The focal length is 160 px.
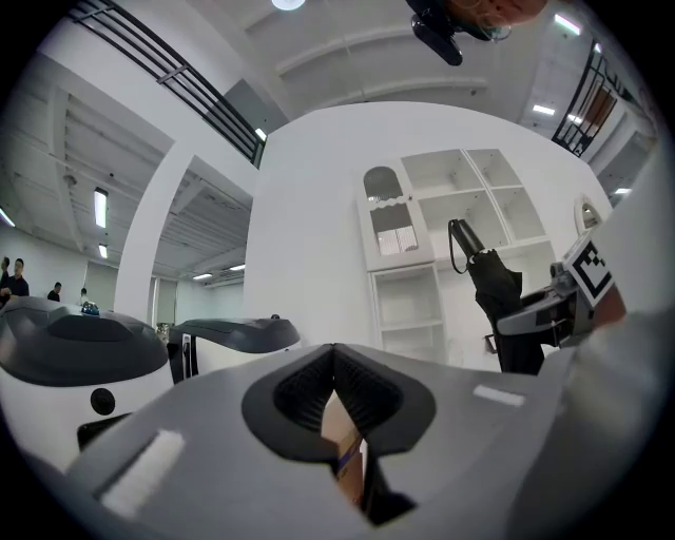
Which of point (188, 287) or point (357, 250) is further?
point (188, 287)

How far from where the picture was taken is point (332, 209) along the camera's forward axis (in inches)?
45.05

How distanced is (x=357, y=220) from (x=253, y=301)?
105.6cm

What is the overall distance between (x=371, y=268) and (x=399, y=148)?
1.10m

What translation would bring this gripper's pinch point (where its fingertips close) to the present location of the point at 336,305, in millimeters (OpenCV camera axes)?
(7, 181, 855)

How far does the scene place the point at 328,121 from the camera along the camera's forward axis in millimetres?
1532

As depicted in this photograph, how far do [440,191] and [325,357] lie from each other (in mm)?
1217

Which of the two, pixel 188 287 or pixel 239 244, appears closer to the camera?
pixel 239 244

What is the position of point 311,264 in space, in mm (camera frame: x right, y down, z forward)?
(-160, -23, 1104)

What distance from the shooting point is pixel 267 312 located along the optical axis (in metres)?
1.17

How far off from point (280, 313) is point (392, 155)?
59.29 inches

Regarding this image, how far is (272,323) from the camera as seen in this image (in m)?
0.64

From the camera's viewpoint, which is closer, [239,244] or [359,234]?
[359,234]

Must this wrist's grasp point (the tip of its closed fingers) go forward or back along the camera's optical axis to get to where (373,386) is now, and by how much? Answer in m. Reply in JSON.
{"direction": "back", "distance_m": 0.041}

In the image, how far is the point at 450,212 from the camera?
0.80 metres

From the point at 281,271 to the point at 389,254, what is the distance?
846mm

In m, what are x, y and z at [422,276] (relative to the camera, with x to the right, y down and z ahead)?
(0.485, 0.052, 0.813)

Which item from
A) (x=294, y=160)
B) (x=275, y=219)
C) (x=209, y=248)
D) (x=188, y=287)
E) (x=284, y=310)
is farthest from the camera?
(x=188, y=287)

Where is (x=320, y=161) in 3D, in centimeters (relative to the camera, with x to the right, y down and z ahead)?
(-13.7, -100.6, 134.9)

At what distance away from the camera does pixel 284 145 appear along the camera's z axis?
5.709 feet

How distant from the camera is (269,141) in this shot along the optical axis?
6.467 ft

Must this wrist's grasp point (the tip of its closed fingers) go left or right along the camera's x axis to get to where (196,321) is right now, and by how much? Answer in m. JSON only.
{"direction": "left", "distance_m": 0.637}

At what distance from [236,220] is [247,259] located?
1.49 meters

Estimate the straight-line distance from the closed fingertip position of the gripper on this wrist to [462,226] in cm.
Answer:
25.7

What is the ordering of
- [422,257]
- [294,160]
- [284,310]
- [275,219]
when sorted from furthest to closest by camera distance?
[294,160] > [275,219] > [284,310] > [422,257]

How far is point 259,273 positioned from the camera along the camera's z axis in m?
1.29

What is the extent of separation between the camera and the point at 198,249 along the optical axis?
3.16m
